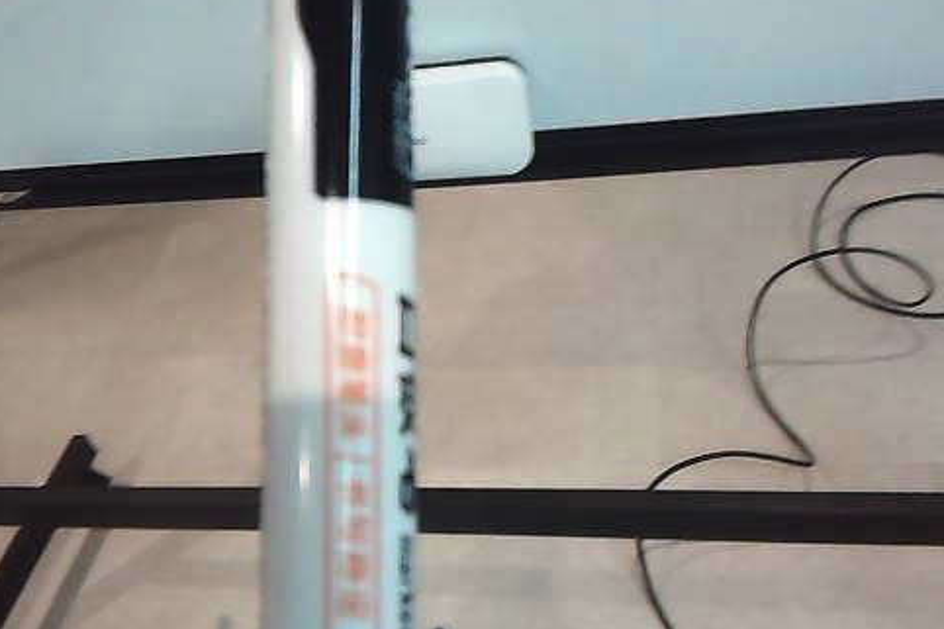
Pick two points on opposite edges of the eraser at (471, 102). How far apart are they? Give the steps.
Real span ≈ 6.0 cm
Edge pixels: (470, 59), (474, 177)
Apparent span = √((474 - 470)² + (177 - 59)²) = 118 px
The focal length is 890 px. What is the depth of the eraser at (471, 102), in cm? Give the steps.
Depth = focal length · real span / apparent span = 890 · 6.0 / 118 = 45.3 cm
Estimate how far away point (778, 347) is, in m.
1.222
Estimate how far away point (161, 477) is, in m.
1.291
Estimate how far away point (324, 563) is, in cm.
7.7
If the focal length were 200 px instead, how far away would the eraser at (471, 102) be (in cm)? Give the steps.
Depth = focal length · real span / apparent span = 200 · 6.0 / 118 = 10.2 cm
